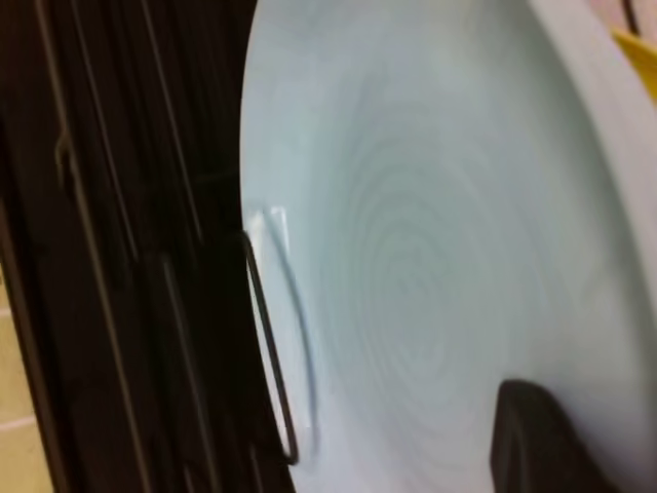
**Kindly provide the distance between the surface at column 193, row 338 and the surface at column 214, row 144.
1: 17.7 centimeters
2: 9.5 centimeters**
2

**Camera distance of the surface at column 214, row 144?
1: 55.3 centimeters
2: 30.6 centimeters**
2

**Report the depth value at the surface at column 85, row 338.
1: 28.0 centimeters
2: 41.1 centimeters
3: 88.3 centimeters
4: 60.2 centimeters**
1

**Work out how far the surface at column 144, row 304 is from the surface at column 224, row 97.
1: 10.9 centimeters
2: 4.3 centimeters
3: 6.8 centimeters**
1

